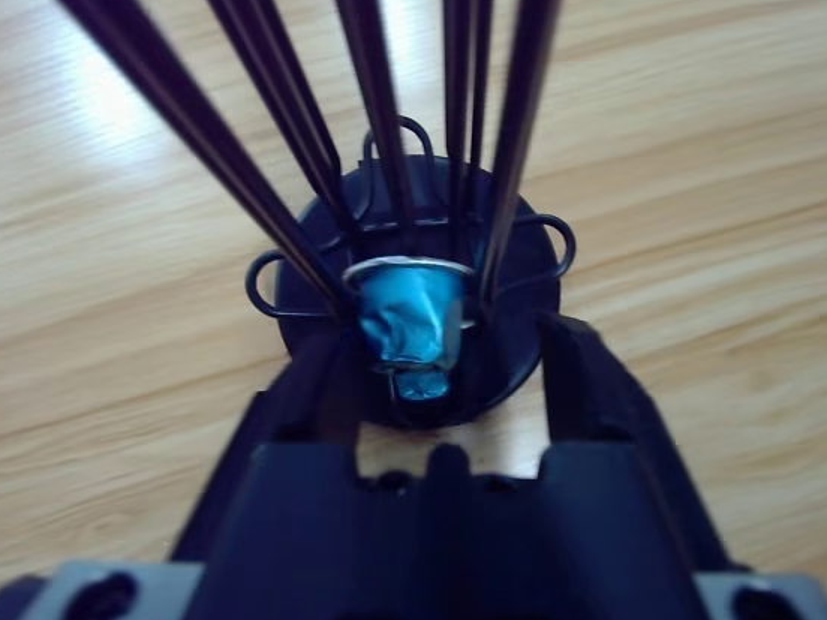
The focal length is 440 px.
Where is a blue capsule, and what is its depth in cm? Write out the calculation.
Position in the image: (406, 322)
Edges: (360, 327), (460, 332)
Span in the image = √((460 − 360)² + (332 − 327)²) = 100 px
Real span ≈ 2.8 cm
Depth = focal length × real span / span in the image = 440 × 2.8 / 100 = 12.3 cm
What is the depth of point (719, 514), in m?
0.16
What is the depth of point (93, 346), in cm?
17.5
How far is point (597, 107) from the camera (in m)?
0.20
